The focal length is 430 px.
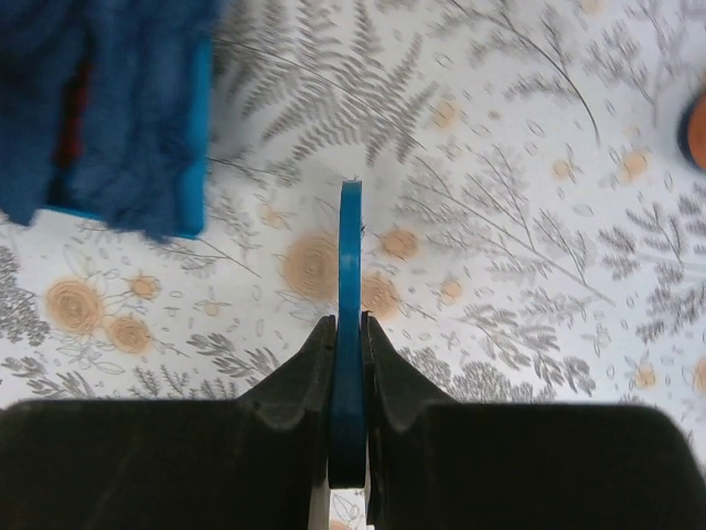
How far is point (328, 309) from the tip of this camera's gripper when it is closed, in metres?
0.140

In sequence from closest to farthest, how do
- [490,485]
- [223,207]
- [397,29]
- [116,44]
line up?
[490,485] → [116,44] → [397,29] → [223,207]

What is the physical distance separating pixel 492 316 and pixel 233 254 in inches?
6.84

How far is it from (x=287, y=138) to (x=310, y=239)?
0.063 m

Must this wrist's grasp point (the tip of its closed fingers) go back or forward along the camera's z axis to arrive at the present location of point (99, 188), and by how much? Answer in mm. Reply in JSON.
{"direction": "forward", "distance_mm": 42}

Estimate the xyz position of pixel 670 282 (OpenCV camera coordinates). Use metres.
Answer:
(0.200, 0.008, 0.270)

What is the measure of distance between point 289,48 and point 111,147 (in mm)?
120

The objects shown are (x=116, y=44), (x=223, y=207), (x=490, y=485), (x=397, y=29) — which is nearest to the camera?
(x=490, y=485)

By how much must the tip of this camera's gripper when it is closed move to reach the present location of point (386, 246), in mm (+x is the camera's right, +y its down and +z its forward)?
(22, -34, 126)

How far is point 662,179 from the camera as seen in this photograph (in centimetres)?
25.6

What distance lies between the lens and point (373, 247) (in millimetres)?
276

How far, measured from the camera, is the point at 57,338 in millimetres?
304

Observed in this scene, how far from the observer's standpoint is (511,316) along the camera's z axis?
0.925ft

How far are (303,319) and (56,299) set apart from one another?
0.173 m

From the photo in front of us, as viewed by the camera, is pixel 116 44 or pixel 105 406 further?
pixel 116 44

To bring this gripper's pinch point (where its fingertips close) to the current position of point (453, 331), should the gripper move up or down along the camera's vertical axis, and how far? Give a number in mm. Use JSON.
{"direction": "down", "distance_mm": 22}

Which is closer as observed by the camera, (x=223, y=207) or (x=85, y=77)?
(x=85, y=77)

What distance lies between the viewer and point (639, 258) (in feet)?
0.879

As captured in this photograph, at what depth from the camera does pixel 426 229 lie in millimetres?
271

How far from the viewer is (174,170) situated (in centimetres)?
19.5

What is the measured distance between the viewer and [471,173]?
10.28 inches

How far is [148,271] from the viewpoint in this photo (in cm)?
28.8

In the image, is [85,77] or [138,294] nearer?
[85,77]

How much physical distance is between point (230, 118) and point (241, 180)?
0.122 feet

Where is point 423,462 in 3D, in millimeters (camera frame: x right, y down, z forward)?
(6, 17, 39)

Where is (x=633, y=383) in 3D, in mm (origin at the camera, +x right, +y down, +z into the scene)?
(189, 77, 289)

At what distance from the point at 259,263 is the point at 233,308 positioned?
0.037 metres
